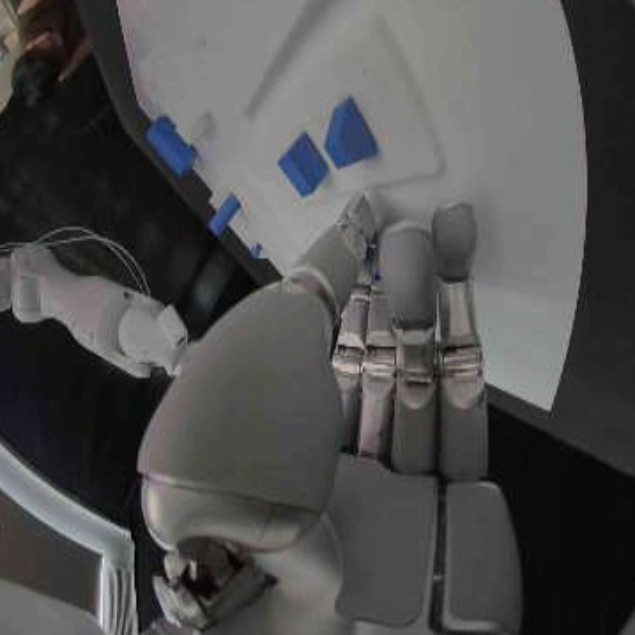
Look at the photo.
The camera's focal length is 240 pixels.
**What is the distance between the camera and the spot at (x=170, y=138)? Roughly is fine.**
8 in.

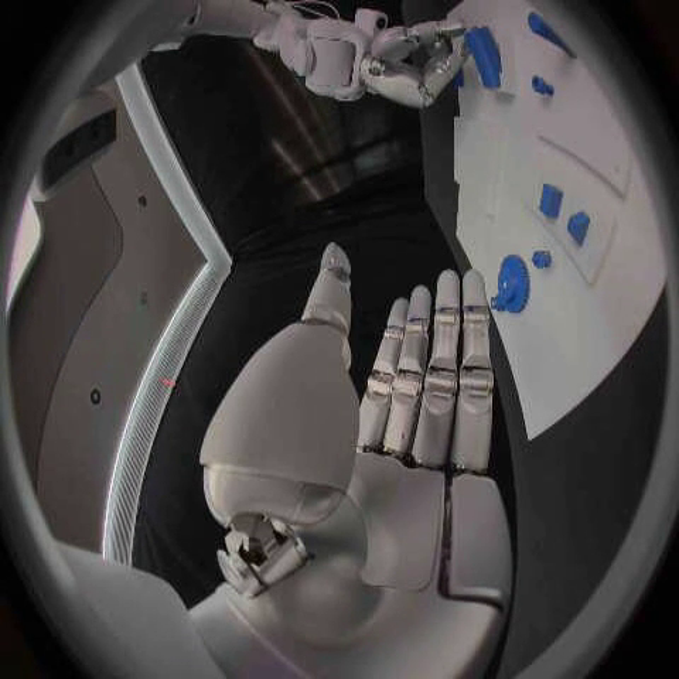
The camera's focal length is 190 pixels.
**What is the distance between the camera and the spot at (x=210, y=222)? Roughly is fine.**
54 in.

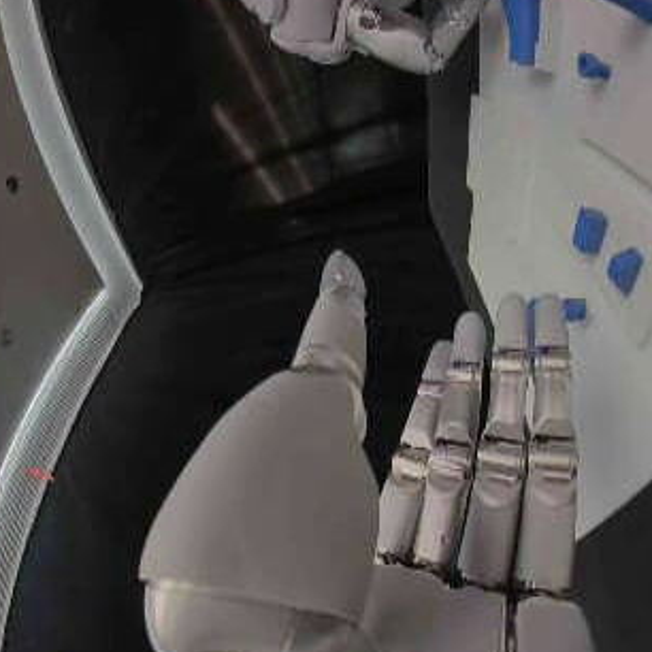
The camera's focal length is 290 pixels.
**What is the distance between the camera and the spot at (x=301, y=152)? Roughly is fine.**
46 in.

